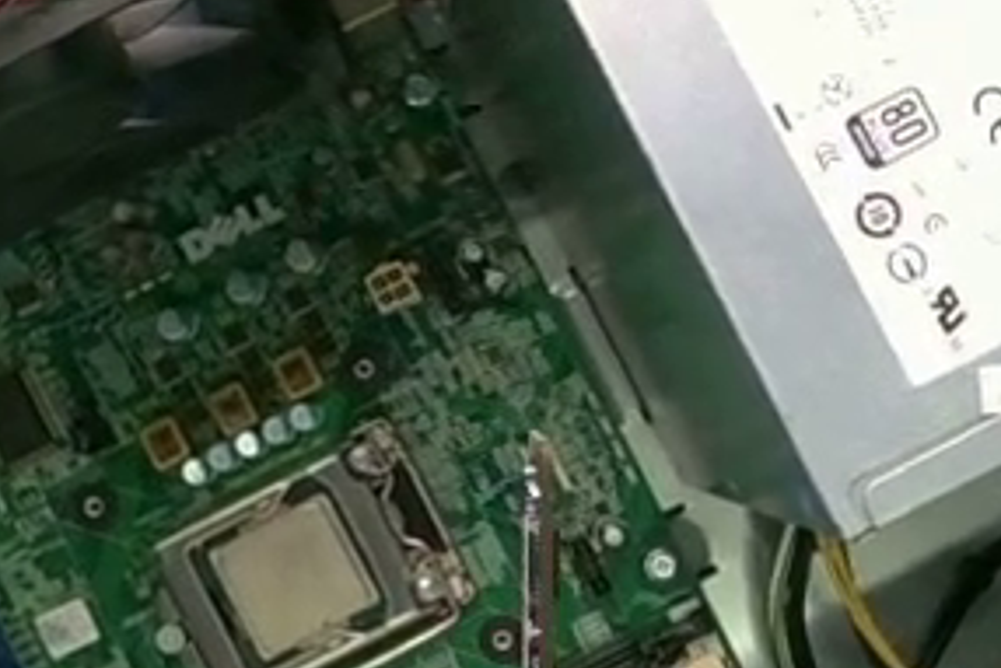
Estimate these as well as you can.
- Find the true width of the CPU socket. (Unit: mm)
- Approx. 67mm.
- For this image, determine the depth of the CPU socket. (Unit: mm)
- Approx. 337mm.
